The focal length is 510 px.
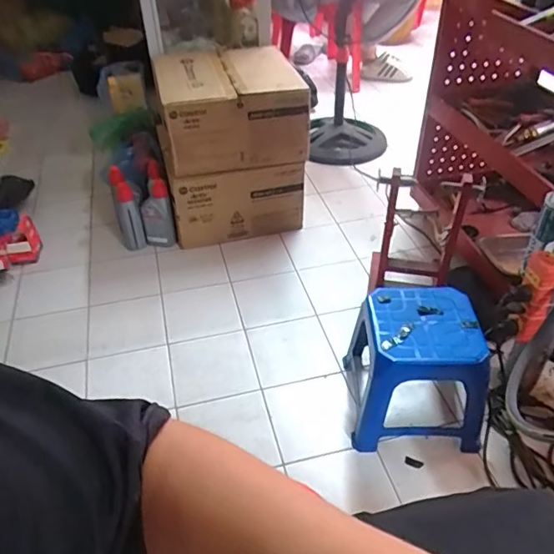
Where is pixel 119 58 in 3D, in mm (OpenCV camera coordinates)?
(-694, -962, 2264)

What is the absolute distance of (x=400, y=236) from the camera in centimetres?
169.7

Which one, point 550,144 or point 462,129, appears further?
point 462,129

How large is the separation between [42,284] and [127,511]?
1.47m

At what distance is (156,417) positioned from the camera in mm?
313

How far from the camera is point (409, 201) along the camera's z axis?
1862mm

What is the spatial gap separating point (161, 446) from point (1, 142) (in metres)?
2.39

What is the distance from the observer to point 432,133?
1744mm

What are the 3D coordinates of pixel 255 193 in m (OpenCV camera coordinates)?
(-0.069, -0.268, 1.658)

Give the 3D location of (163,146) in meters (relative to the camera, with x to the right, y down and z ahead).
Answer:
(-0.372, -0.429, 1.688)

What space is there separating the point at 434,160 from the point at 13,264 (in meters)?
1.47

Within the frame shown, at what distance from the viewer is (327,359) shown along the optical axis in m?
1.32

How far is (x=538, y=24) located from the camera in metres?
1.05

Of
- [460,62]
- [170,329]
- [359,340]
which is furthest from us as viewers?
[460,62]

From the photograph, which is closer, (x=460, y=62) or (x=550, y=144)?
(x=550, y=144)

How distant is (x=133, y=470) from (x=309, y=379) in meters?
1.03

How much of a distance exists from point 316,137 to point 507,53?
2.825 ft

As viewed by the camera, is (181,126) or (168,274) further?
(168,274)

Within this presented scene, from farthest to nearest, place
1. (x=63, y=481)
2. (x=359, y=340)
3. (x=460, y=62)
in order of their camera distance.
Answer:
(x=460, y=62) > (x=359, y=340) > (x=63, y=481)

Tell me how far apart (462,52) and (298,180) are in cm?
63.1

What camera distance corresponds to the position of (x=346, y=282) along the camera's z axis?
61.59 inches

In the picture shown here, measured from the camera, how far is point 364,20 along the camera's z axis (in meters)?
2.60

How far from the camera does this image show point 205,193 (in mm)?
1608
